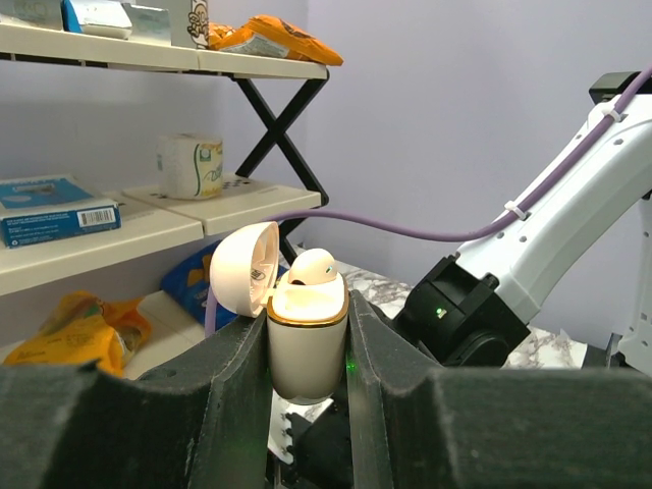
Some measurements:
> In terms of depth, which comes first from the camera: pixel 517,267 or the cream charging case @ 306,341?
cream charging case @ 306,341
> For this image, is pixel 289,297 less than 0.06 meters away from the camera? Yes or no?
no
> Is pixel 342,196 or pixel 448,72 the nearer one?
pixel 448,72
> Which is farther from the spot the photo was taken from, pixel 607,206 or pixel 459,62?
pixel 459,62
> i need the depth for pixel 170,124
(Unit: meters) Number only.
0.739
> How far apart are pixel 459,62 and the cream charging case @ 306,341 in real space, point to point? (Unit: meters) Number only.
0.804
